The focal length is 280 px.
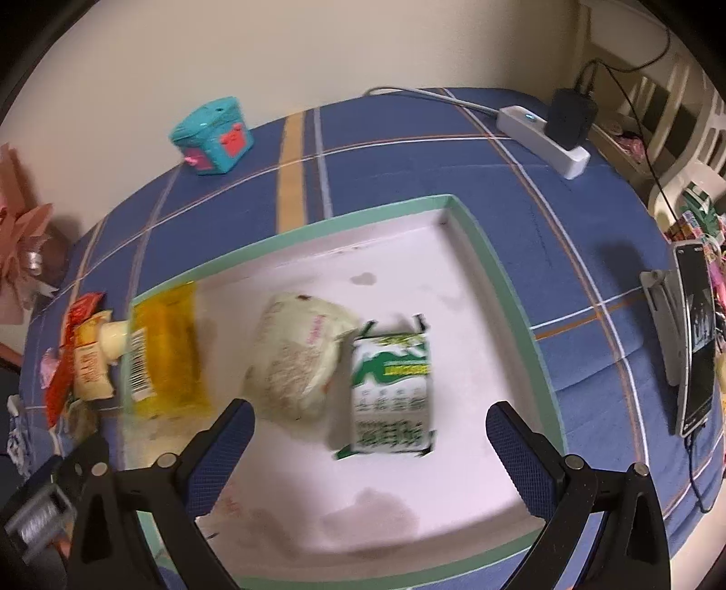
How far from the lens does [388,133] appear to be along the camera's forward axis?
0.870ft

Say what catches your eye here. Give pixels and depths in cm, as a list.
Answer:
- yellow packet [168, 353]: 15.6 cm
- tray [499, 282]: 15.8 cm

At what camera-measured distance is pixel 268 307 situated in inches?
7.75

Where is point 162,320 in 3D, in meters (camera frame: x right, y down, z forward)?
(-0.149, 0.000, 0.163)

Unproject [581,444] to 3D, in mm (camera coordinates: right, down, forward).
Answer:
(143, 83, 132)

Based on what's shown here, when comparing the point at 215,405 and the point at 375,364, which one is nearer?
the point at 375,364

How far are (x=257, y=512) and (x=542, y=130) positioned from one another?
441 millimetres

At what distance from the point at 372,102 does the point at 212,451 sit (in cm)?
42.5

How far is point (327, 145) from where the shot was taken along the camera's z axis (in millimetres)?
267

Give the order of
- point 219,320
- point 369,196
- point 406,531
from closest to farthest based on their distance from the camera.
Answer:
point 406,531 < point 219,320 < point 369,196

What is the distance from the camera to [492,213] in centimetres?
20.7

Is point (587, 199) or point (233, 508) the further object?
point (587, 199)

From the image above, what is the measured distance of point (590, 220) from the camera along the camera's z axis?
0.20m

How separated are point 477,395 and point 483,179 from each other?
0.640 ft

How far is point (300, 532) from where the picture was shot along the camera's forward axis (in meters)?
0.14

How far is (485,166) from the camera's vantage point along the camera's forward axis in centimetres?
23.0

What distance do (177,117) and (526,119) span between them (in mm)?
482

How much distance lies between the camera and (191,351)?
18.1 centimetres
